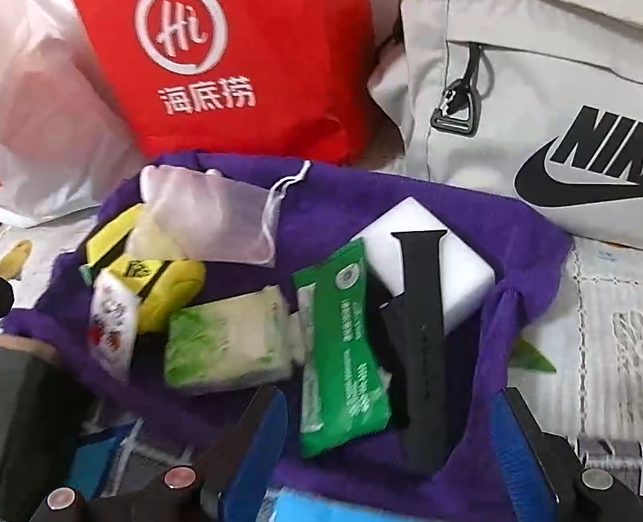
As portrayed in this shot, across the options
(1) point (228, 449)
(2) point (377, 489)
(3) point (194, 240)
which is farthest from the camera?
(3) point (194, 240)

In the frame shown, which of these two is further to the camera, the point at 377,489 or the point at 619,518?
the point at 377,489

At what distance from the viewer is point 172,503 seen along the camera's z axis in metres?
0.067

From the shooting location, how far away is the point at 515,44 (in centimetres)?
22.3

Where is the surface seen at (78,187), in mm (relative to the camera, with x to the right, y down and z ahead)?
(-257, -79, 388)

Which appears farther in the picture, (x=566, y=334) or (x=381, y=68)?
(x=381, y=68)

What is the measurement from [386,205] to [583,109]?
0.152m

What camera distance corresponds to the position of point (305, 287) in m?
0.276

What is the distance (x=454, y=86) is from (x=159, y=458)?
30.4 cm

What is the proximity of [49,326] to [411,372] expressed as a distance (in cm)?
24.6

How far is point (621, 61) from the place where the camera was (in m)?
0.197

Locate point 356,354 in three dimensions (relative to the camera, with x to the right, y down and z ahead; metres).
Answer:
(0.018, 0.049, 0.220)

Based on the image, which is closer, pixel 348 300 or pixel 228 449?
pixel 228 449

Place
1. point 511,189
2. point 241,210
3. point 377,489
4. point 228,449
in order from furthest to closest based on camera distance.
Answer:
point 241,210, point 511,189, point 377,489, point 228,449

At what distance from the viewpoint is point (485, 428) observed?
175 mm

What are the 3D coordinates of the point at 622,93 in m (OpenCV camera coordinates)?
(0.182, -0.110, 0.200)

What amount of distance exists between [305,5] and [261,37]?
41mm

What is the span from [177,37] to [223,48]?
42 mm

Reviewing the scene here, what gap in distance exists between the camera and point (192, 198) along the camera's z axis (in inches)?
12.25

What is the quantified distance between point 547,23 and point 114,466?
395 mm

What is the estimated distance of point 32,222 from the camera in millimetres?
420

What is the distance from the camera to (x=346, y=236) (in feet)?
1.005

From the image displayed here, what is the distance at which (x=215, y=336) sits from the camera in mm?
244
